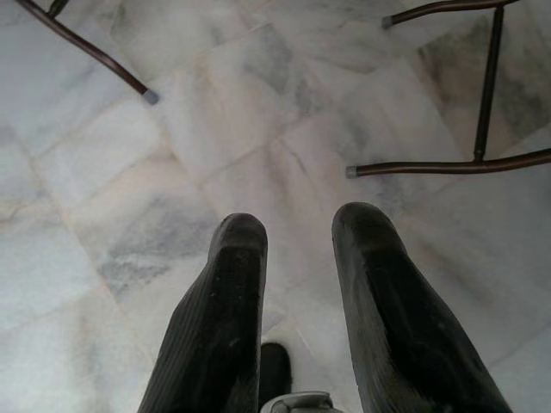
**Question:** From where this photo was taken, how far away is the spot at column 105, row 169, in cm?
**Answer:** 71.4 cm

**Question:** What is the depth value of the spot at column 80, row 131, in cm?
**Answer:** 73.6 cm

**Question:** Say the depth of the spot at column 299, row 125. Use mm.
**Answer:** 761 mm

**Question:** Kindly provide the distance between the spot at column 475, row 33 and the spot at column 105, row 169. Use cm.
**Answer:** 93.5 cm

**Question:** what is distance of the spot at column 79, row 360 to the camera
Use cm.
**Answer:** 62.3 cm

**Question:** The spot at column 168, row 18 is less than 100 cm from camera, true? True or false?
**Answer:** true

